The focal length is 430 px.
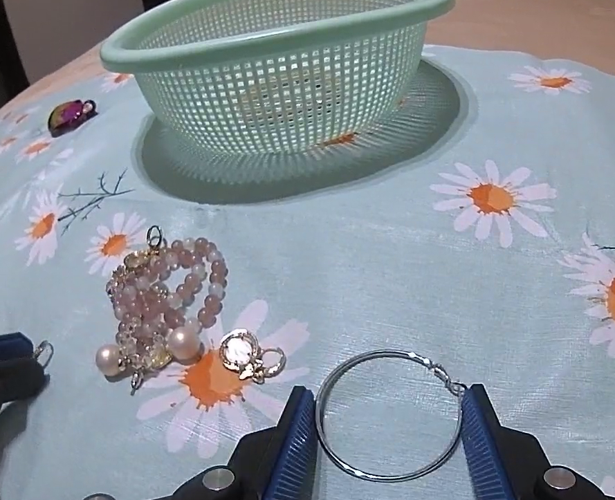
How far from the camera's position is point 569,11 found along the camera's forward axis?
1.478 feet

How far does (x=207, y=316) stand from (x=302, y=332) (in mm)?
38

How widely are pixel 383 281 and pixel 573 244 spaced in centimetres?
7.6

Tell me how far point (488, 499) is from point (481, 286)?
0.079m

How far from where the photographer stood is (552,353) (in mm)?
112

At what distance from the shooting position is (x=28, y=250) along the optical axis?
0.211 meters

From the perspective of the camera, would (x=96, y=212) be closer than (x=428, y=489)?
No

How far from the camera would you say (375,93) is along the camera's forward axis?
0.202 meters

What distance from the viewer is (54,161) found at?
27.0 cm

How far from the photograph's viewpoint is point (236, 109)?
18.6 centimetres

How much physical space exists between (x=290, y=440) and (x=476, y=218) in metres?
0.115

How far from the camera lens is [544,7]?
45.8 centimetres

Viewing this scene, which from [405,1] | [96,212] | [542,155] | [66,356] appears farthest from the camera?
[405,1]

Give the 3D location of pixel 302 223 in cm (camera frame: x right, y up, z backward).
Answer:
(-0.2, 1.1, -17.9)

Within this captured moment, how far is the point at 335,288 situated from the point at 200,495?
3.66 inches

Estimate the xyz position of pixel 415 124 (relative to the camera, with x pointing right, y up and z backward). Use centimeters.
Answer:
(5.8, 7.1, -22.5)

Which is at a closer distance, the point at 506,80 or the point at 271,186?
the point at 271,186

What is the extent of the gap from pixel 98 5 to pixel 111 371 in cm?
225.8

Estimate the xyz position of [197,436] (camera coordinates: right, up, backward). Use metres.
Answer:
(-0.035, -0.054, -0.115)

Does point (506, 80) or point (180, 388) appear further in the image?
point (506, 80)

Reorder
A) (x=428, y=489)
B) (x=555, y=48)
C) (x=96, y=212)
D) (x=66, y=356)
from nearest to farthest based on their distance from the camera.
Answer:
(x=428, y=489), (x=66, y=356), (x=96, y=212), (x=555, y=48)

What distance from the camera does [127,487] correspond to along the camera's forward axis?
104 mm

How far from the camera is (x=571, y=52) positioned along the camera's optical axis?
0.300m
